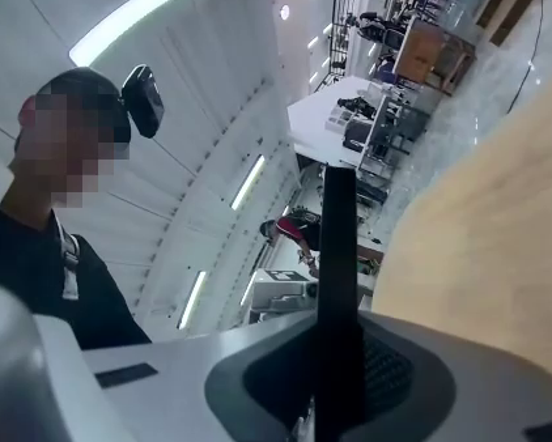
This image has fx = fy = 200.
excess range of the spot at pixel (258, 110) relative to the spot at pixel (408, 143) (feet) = 1.7
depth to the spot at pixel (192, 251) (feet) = 11.4
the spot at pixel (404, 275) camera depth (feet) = 1.5
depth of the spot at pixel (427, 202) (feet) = 1.6
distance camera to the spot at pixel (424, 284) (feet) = 1.1
